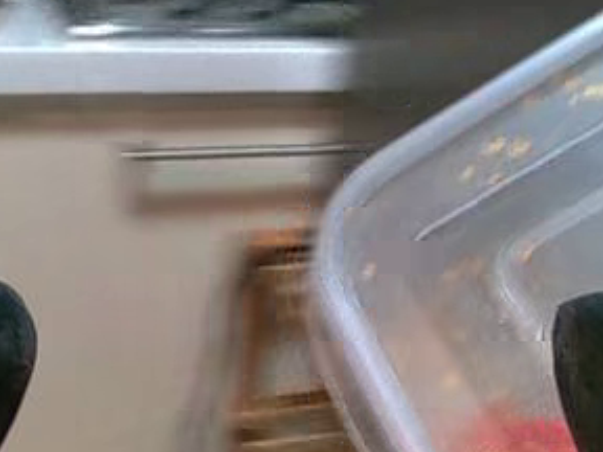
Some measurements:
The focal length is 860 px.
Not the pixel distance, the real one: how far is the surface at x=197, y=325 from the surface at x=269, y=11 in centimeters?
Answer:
From the surface at x=197, y=325 to the surface at x=269, y=11 it is 31.1cm.
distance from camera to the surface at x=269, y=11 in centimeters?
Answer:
The range from the camera to the surface at x=269, y=11 is 82.3cm.
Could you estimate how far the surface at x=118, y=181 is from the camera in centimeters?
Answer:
The camera is separated from the surface at x=118, y=181 by 72.5cm.
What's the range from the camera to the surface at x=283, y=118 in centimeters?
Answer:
The image puts the surface at x=283, y=118 at a depth of 77.1cm.
